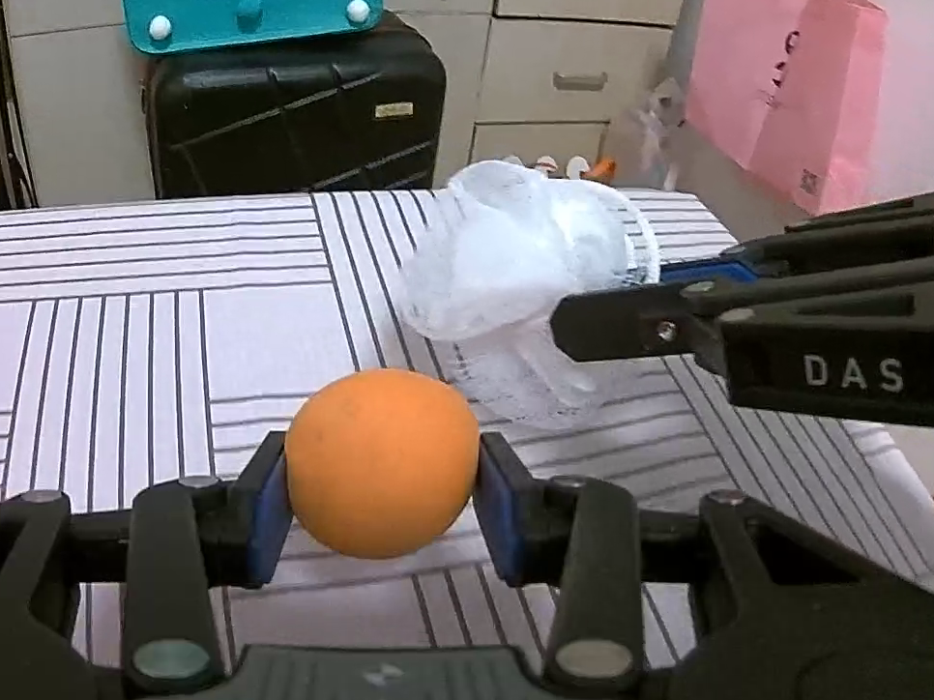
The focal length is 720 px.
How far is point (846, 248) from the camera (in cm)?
16.5
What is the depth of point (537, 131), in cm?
118.0
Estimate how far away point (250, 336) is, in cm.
27.3
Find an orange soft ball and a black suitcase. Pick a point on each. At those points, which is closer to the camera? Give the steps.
Orange soft ball: at (383, 446), depth ≈ 13.0 cm
Black suitcase: at (340, 110), depth ≈ 81.3 cm
Compare the depths: 13.0 < 81.3
Closer to the camera: orange soft ball
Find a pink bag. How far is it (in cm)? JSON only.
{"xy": [792, 48], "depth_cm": 76.2}
